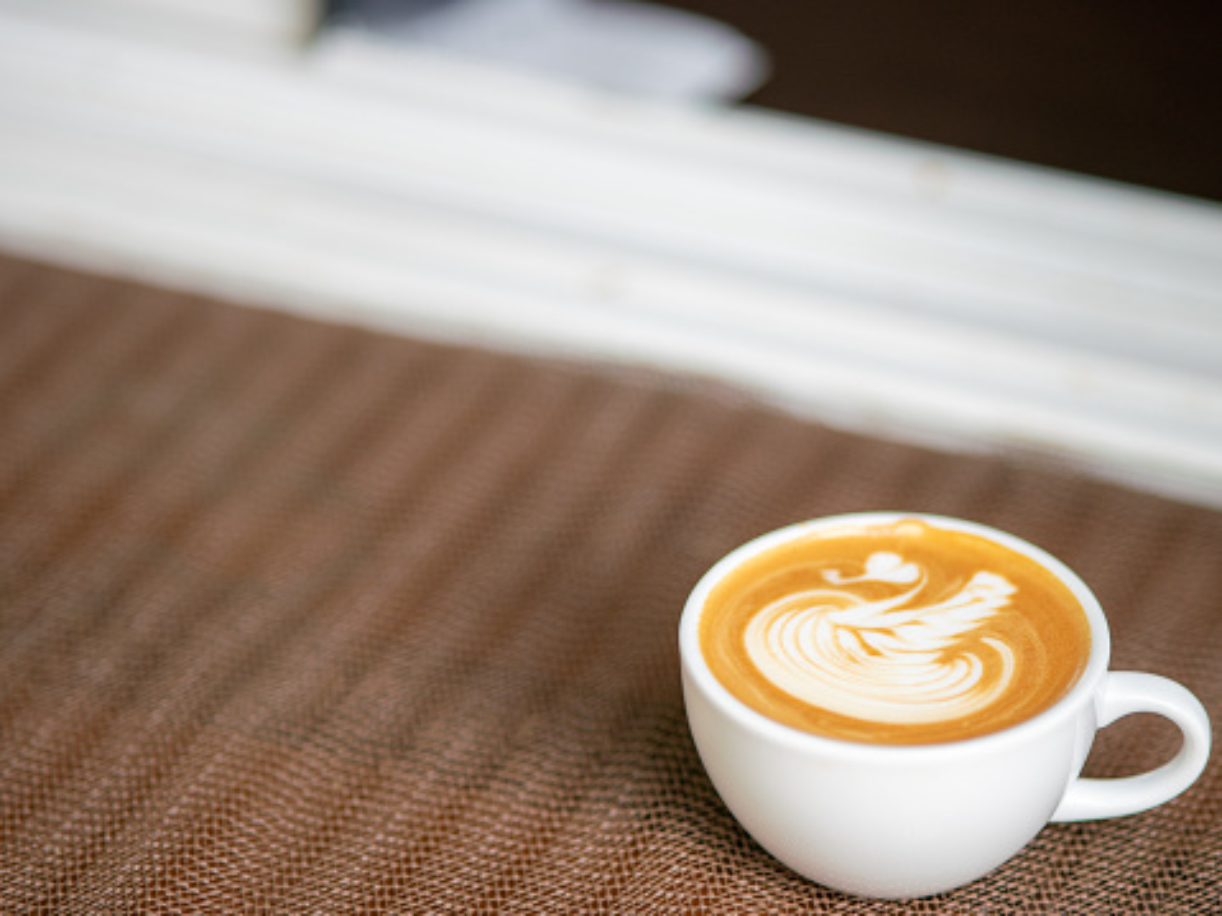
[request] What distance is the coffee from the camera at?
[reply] 0.536 m
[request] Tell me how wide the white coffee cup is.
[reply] 0.114 m
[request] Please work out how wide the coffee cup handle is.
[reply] 0.027 m
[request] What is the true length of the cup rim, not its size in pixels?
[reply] 0.098 m
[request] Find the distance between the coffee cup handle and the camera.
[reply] 0.529 m
